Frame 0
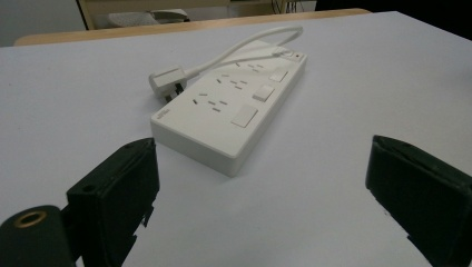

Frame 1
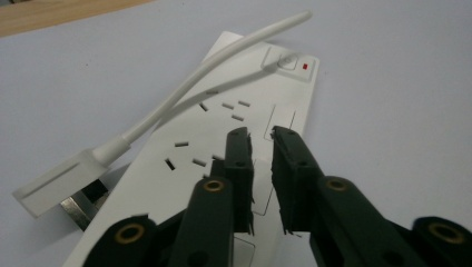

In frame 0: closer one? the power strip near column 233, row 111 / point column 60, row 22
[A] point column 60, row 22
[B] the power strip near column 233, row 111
[B] the power strip near column 233, row 111

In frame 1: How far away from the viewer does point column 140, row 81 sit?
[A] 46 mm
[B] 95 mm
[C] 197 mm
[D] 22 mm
[C] 197 mm

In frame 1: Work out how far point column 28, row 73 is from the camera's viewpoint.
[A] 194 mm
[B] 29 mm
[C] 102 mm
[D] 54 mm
[A] 194 mm

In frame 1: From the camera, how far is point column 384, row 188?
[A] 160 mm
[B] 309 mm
[A] 160 mm

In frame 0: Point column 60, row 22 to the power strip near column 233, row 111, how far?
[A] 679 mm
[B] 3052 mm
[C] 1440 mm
[C] 1440 mm

